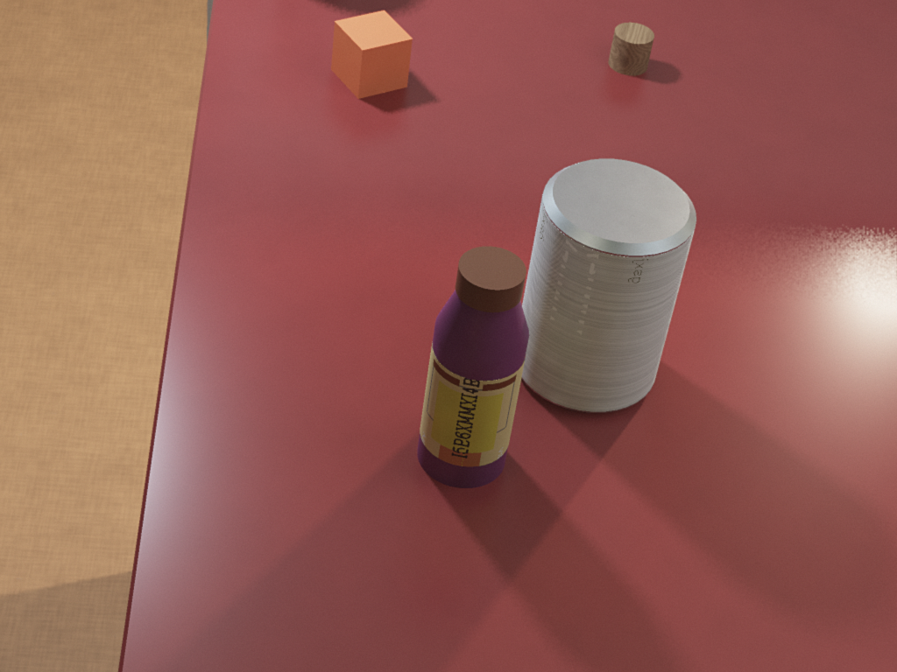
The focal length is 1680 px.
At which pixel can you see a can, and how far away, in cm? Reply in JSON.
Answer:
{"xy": [603, 283], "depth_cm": 78.5}

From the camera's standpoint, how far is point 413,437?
32.27 inches

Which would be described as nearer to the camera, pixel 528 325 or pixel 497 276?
pixel 497 276

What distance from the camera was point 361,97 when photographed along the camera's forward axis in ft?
3.390

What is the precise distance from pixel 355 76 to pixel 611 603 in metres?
0.412

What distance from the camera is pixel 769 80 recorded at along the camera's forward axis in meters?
1.101

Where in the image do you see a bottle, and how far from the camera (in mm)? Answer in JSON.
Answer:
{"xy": [475, 371], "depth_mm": 747}

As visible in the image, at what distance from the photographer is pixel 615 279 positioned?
2.568 feet

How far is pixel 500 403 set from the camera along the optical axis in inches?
30.12

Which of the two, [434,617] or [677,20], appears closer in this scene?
[434,617]

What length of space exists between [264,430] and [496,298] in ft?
0.496

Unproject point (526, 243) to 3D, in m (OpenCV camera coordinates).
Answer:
(0.044, -0.052, 0.944)

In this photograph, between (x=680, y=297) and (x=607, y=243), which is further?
(x=680, y=297)

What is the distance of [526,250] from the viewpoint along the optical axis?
0.939 m

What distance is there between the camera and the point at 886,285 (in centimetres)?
95.1

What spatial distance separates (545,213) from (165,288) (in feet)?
3.956

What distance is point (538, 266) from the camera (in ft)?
2.657

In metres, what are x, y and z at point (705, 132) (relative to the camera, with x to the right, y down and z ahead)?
(0.160, -0.127, 1.047)

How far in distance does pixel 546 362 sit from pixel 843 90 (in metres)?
0.386
